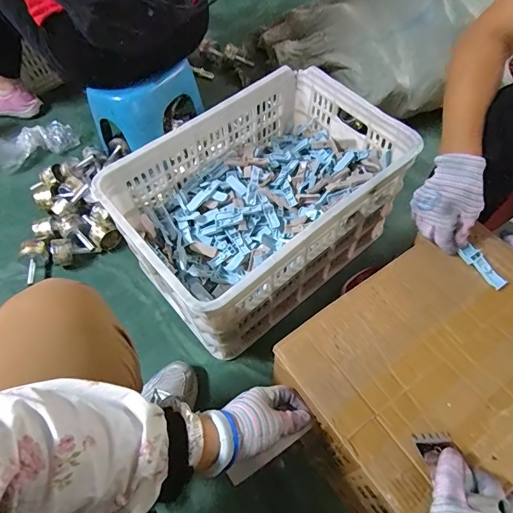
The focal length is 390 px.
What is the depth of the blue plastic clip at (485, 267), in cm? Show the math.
Edges: (463, 247), (503, 287)
Physical span ≈ 8.4 cm
Span in the image = √((503 - 463)² + (287 - 247)²) = 57 px
Depth = focal length · physical span / span in the image = 390 · 8.4 / 57 = 57.5 cm
